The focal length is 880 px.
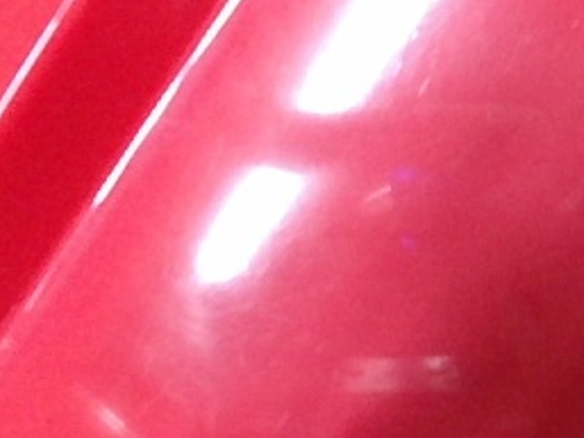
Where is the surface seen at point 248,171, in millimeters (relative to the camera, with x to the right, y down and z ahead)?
(-8, -9, 180)

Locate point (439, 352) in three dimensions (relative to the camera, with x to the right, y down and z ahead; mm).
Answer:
(30, 27, 175)

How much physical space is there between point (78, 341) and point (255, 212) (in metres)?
0.046

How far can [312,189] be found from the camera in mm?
178

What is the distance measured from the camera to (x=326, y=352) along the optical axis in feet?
0.587

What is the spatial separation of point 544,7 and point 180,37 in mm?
70

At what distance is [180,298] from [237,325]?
0.013 metres

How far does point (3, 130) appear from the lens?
161mm

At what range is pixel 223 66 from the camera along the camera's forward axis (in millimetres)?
179

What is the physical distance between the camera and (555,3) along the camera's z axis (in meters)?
0.168

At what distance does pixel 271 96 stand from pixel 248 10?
0.056 ft

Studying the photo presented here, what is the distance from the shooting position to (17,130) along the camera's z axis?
16.4 centimetres

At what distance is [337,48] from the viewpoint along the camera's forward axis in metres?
0.175

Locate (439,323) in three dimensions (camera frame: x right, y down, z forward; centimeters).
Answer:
(3.0, 2.1, 17.5)

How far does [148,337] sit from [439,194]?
0.066m

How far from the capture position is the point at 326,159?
0.177m

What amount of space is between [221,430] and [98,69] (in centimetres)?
7.5

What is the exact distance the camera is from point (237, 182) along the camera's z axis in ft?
0.591
